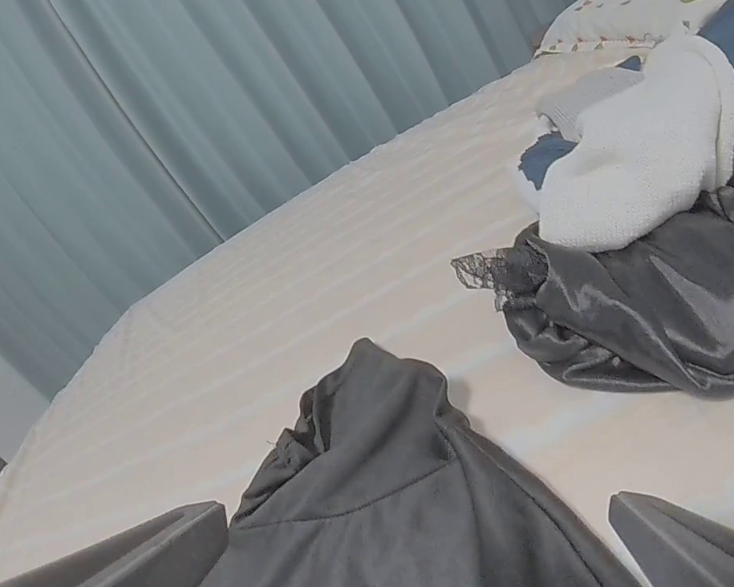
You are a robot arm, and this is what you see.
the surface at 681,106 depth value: 18.8 centimeters
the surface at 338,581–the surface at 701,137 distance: 30.8 centimeters
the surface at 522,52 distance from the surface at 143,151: 143.1 centimeters
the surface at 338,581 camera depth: 18.4 centimeters
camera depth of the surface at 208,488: 31.8 centimeters
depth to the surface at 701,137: 18.1 centimeters
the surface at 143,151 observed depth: 144.4 centimeters
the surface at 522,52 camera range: 128.2 centimeters
